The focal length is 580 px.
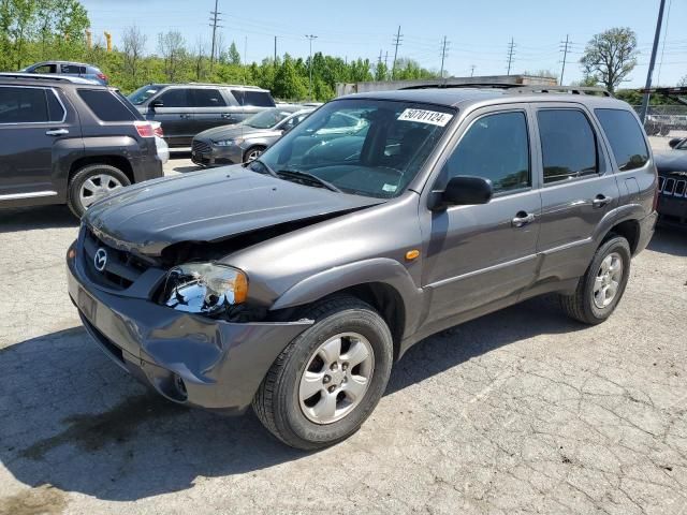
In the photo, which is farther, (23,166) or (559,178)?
(23,166)

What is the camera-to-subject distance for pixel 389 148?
11.9ft

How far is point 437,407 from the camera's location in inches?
139

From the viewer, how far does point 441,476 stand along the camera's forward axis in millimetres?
2910

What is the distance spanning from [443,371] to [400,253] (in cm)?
127

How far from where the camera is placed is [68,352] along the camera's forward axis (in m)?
3.94

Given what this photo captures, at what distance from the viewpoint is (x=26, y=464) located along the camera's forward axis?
281 cm

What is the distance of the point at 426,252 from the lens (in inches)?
128

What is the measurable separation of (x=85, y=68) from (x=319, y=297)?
2072cm

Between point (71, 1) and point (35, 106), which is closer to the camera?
point (35, 106)

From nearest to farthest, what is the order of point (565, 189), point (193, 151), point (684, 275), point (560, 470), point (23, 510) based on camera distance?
1. point (23, 510)
2. point (560, 470)
3. point (565, 189)
4. point (684, 275)
5. point (193, 151)

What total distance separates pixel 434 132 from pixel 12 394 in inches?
116

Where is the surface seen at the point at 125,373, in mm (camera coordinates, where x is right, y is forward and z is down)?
(-1383, 3674, 737)

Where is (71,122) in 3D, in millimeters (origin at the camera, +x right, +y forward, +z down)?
(-3280, 6996, -1624)

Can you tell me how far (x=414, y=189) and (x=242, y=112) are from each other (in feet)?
40.9

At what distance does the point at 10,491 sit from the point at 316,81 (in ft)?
247

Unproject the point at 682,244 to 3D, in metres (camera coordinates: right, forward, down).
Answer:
(4.81, 8.23, -0.19)

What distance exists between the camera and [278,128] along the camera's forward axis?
1223cm

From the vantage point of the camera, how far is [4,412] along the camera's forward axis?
321 cm

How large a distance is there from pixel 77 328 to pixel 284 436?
2232 millimetres

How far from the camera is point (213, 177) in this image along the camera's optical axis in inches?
150

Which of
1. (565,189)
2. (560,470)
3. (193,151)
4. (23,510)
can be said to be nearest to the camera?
(23,510)
